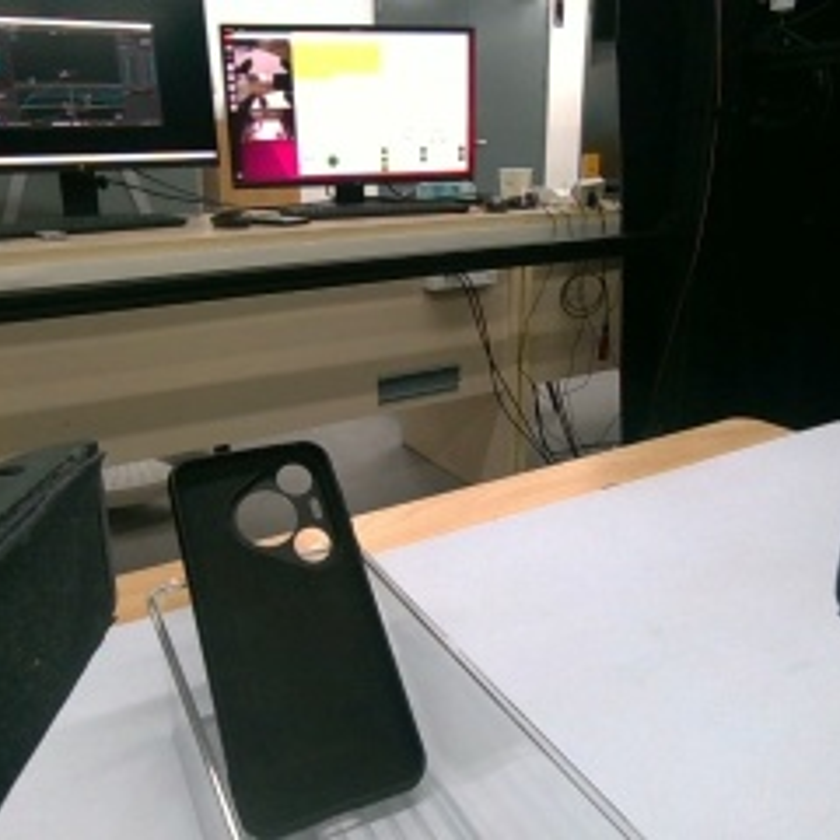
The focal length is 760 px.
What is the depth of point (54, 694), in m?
0.08
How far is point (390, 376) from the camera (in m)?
1.71
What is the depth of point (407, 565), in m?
0.49
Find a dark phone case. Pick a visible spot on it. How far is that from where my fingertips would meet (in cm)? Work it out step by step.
Where the fingertips would meet: at (458, 468), depth ≈ 11.4 cm
Dark phone case: at (323, 743), depth ≈ 30.7 cm
Ahead = object depth − fingertip depth = 30.7 − 11.4 = 19.3 cm
Right of the fingertips ≈ -3.8 cm
Down from the fingertips ≈ 12.5 cm
Distance = √(ahead² + right² + down²) = √(19.3² + (-3.8)² + 12.5²) = 23.3 cm
